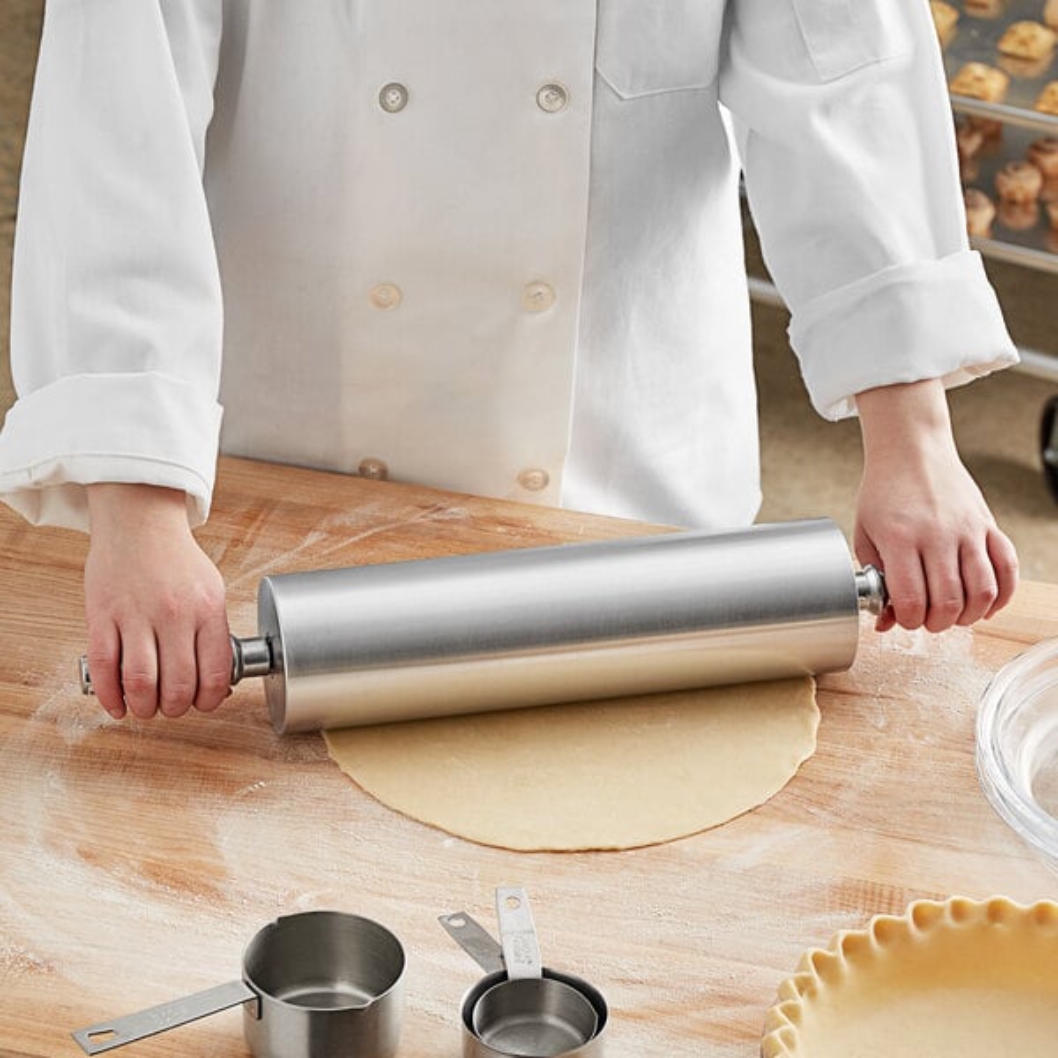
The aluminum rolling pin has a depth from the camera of 167 cm.
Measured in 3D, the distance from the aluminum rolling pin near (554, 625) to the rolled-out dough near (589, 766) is 9 cm.
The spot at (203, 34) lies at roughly 177 cm from the camera.
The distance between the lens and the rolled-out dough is 165 cm.
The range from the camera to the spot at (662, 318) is 197 cm.
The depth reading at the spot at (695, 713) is 171 cm.
